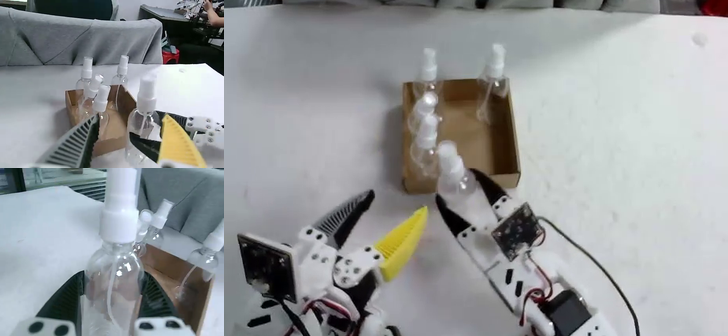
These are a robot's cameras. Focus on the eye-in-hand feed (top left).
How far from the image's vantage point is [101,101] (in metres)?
0.27

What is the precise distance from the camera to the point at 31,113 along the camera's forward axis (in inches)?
14.55

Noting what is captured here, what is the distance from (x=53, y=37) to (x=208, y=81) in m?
0.50

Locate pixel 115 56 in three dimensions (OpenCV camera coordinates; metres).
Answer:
(0.009, -0.098, 0.546)

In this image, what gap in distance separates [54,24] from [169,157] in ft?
1.37

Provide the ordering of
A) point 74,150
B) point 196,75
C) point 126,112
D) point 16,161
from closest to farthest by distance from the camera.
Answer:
point 74,150 → point 16,161 → point 126,112 → point 196,75

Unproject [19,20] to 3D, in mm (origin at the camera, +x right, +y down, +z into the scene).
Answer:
(-224, -155, 381)

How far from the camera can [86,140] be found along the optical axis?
9.5 centimetres

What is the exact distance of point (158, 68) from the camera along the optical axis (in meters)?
0.57

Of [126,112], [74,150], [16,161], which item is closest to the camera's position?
[74,150]

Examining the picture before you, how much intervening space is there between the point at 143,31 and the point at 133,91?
18.2cm

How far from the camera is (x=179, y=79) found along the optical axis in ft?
1.73

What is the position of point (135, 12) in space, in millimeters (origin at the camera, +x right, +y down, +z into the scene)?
(295, -943, 2064)

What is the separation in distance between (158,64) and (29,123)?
1.515 ft

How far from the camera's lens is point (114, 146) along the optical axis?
307mm

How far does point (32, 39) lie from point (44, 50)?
51mm

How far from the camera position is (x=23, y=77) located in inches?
18.64

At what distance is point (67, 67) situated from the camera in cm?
53.3

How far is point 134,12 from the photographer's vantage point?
2.06m

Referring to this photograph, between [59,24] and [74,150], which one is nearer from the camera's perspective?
[74,150]

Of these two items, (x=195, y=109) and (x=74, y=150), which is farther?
(x=195, y=109)

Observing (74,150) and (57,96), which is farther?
(57,96)

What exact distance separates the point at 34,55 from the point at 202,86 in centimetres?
53.5
